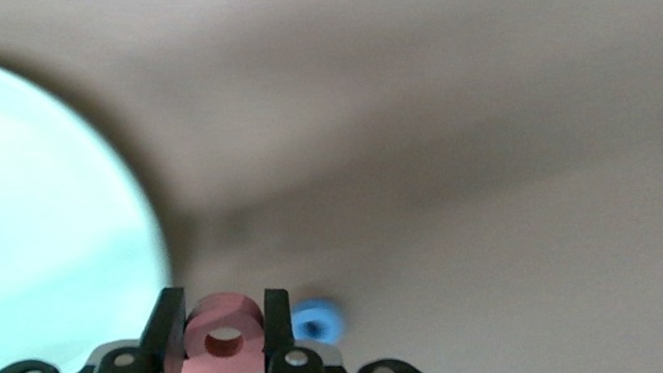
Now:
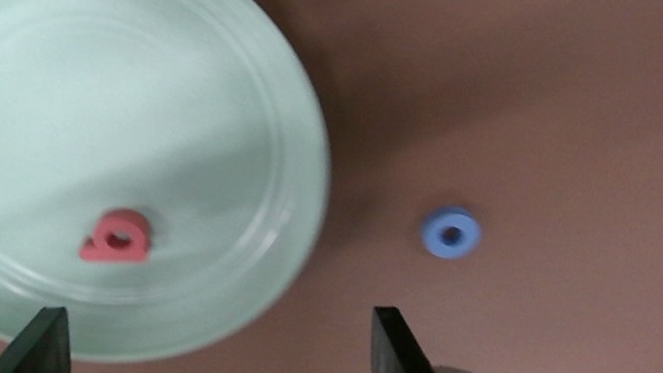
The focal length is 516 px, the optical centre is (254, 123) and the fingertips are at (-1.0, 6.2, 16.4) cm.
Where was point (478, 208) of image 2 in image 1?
[341, 298]
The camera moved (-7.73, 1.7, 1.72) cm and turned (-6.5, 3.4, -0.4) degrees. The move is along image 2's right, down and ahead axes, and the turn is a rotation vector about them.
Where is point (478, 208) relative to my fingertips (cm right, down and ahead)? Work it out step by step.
In image 1: (341, 298)
Lens distortion: small
Without the rotation = (341, 298) rotated by (6.5, -3.4, 0.4) degrees = (307, 234)
Shift in x = 307 − 478 = -171 px
Pixels from centre = 307 − 254 = 53 px
Depth = (focal length × move right − pixels from centre × move ahead) / shift = (516 × (-7.73) − 53 × 1.72) / (-171) = (-3988.68 − 91.16) / (-171) = -4079.84 / (-171) = 23.9 cm
Right of the camera = (x − centre x) × depth / focal length = (478 − 254) × 23.9 / 516 = 10.4 cm
Down from the camera = (y − centre y) × depth / focal length = (208 − 123) × 23.9 / 516 = 3.9 cm
Offset = (right, down, depth) − fingertips = (10.4, 3.9, 23.9) − (-1.0, 6.2, 16.4) = (11.4, -2.3, 7.5) cm
Between the fingers? no
